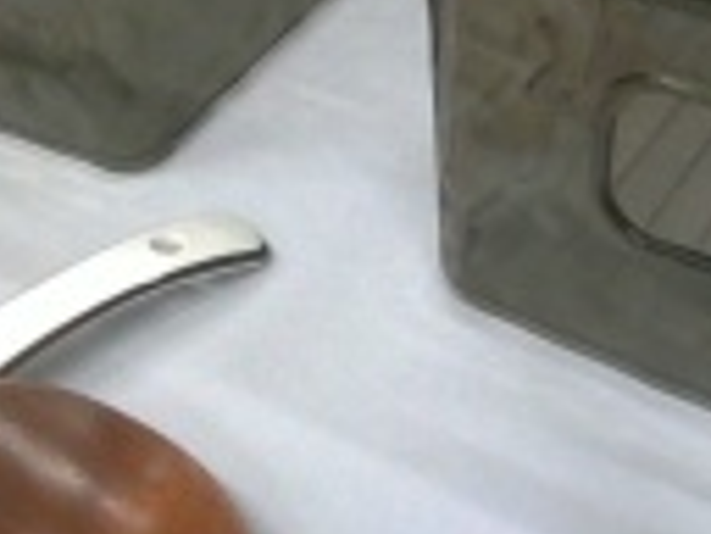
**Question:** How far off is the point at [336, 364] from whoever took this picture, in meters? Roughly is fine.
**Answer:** Maybe 0.22 m.

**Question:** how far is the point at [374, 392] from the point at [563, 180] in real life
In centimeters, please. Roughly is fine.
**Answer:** roughly 5 cm

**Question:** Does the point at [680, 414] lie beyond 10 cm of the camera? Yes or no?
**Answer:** Yes

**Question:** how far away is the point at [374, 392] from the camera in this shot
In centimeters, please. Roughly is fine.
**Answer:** Close to 21 cm.

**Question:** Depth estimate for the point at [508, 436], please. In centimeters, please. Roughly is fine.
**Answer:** Somewhere near 21 cm.

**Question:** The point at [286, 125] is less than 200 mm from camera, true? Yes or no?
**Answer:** No

